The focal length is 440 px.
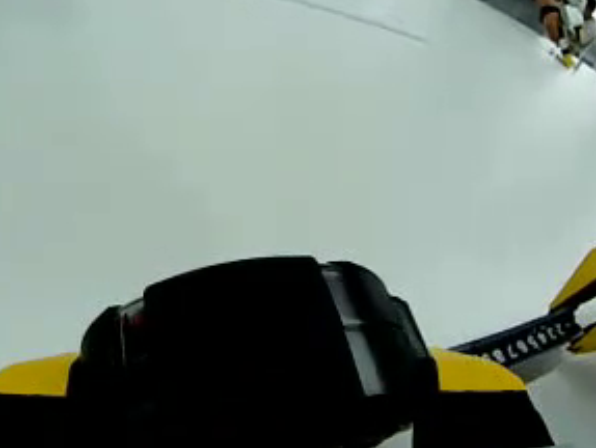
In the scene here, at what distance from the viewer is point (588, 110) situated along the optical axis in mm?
788

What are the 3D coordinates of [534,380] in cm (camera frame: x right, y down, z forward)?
(13.5, 9.4, 21.5)

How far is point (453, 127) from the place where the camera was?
387 mm

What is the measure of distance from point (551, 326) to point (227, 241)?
0.188 meters

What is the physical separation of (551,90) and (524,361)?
2.322 ft

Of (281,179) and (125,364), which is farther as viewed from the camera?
(281,179)

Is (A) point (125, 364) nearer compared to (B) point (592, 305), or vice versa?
(A) point (125, 364)

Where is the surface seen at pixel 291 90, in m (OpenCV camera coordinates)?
(-0.004, -0.098, 0.312)

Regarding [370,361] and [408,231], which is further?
[408,231]

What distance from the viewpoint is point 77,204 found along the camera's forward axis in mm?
176

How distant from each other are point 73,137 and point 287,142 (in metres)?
0.127

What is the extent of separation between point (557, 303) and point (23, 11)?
416mm

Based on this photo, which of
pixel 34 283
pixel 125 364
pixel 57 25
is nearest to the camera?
pixel 125 364

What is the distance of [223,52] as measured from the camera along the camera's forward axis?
0.311m

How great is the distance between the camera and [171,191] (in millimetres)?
204

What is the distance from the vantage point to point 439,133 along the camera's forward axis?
1.192 ft

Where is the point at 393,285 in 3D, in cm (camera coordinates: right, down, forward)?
(4.9, 3.2, 22.3)

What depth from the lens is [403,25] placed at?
0.559 metres

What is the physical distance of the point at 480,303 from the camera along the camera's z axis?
241mm

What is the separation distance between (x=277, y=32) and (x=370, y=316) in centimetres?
34.3

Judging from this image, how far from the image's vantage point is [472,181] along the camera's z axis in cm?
33.2

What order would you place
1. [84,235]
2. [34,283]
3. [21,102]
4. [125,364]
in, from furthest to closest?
[21,102]
[84,235]
[34,283]
[125,364]

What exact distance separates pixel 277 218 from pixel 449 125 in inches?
9.47
